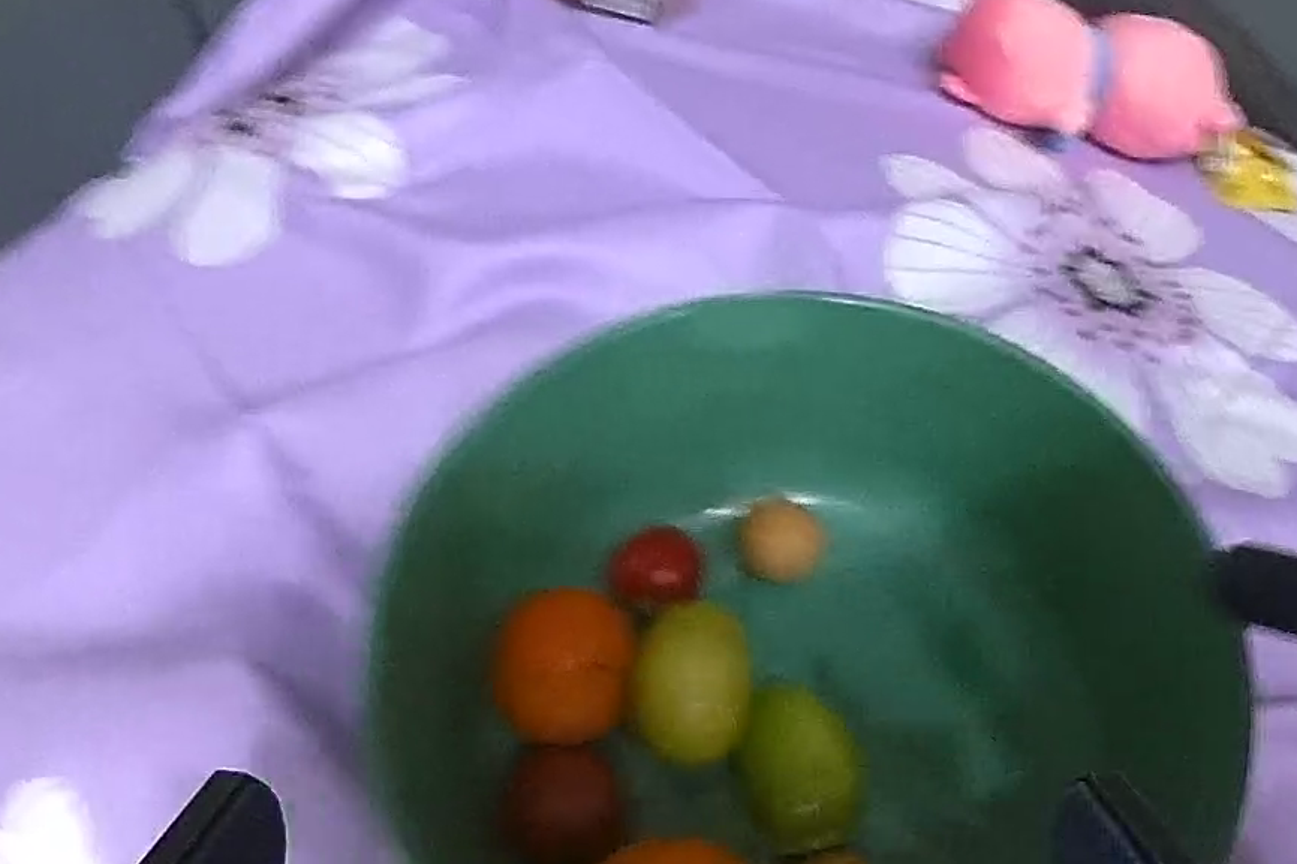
To get to the green bowl at pixel x=1007, y=616, must the yellow-green fruit at pixel x=691, y=689 move right or left in the picture? right
quick one: does the purple flowered cloth at pixel x=42, y=560 move right or left to get to the yellow-green fruit at pixel x=691, y=689? right
Is the width of the yellow-green fruit at pixel x=691, y=689 shorter than 70 millimetres? (Y/N) Y
